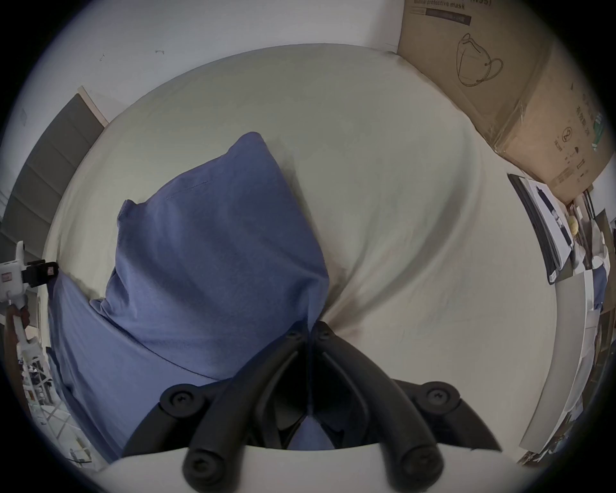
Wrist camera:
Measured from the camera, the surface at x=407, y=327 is 92 millimeters away.
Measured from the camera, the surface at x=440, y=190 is 124 millimeters away.
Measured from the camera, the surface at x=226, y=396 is 44 millimeters away.
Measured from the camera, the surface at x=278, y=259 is 115 millimeters away.
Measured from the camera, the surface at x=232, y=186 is 132 millimeters away.
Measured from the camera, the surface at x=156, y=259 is 124 millimeters away.
